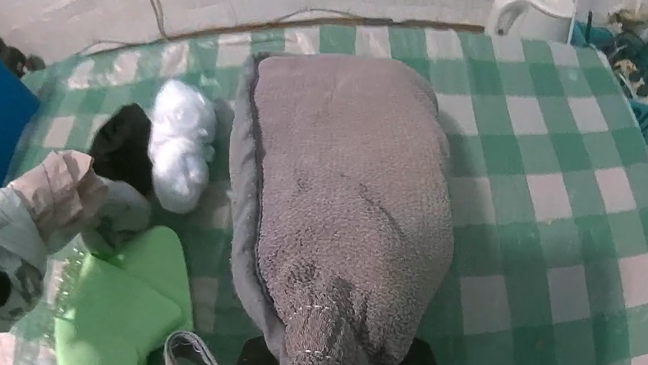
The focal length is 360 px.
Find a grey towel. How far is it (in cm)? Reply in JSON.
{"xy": [345, 193], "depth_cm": 10.9}
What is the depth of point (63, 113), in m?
0.26
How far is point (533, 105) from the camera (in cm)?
24.0
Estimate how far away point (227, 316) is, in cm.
20.4
